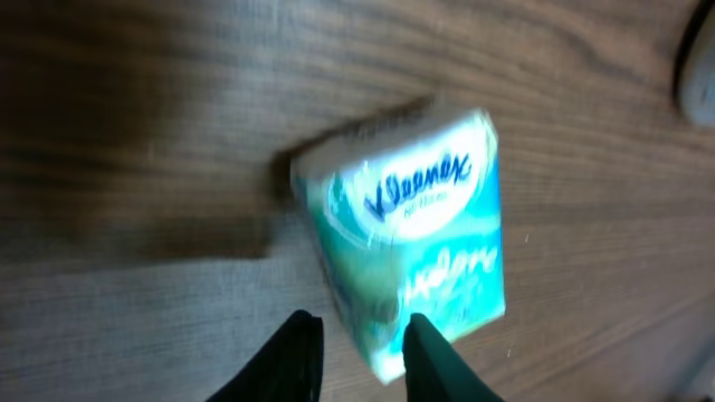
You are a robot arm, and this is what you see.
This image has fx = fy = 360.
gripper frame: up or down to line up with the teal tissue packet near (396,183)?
Up.
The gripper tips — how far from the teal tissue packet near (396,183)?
0.04 metres.
